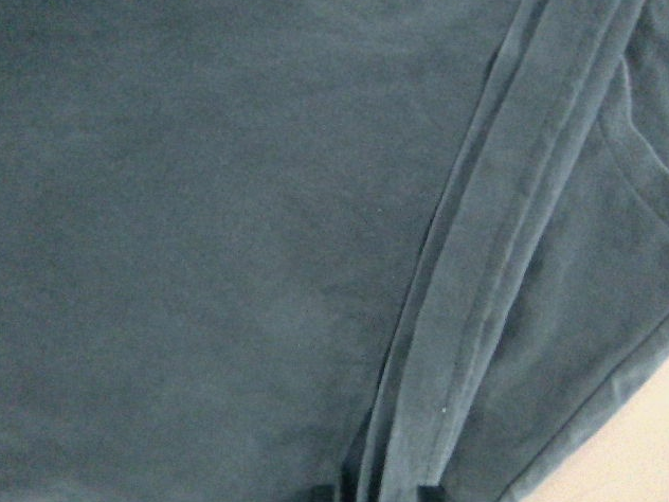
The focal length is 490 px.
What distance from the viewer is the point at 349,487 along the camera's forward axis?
0.536ft

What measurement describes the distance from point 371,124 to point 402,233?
1.52 inches

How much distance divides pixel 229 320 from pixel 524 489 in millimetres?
121

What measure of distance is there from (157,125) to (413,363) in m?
0.114

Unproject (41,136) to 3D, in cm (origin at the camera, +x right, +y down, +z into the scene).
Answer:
(-8.9, -3.5, 14.9)

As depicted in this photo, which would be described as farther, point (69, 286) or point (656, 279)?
point (656, 279)

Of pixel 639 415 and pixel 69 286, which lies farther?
pixel 639 415

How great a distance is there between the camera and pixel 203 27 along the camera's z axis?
0.516 ft

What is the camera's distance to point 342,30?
0.540 ft

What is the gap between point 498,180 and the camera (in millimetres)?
169

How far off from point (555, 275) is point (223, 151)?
0.124 meters

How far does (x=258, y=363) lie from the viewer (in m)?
0.161

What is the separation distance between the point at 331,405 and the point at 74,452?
0.268 ft

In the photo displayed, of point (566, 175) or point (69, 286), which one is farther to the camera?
point (566, 175)

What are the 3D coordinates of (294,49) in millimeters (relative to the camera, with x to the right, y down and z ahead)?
(-13, -67, 162)

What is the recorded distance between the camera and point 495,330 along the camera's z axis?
0.169 meters

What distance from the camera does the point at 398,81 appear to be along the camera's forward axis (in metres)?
0.167

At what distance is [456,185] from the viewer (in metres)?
0.169

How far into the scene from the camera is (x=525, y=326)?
174 millimetres

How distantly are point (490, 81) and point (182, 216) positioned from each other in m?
0.116

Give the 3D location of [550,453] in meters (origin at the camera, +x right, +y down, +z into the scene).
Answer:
(0.078, 0.073, 0.176)
